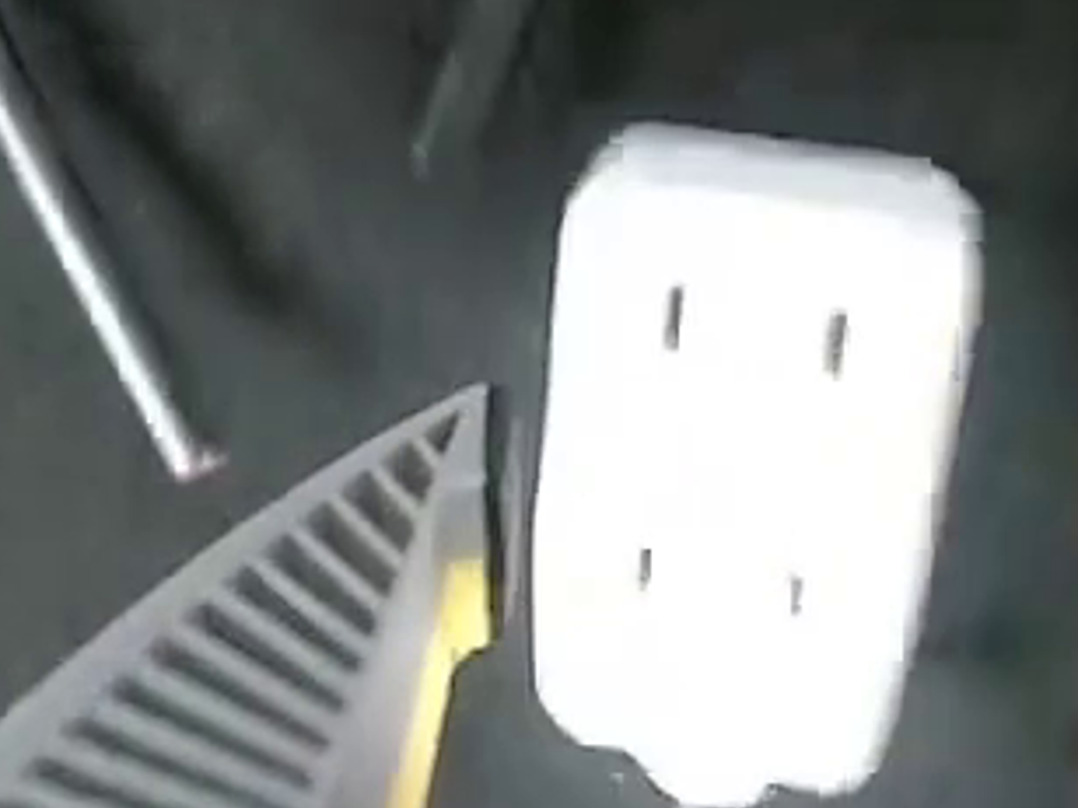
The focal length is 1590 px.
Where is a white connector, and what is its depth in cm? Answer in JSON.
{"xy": [768, 302], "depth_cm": 11.2}
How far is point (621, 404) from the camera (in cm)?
11.6
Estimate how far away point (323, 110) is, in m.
0.140
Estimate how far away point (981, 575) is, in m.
0.142
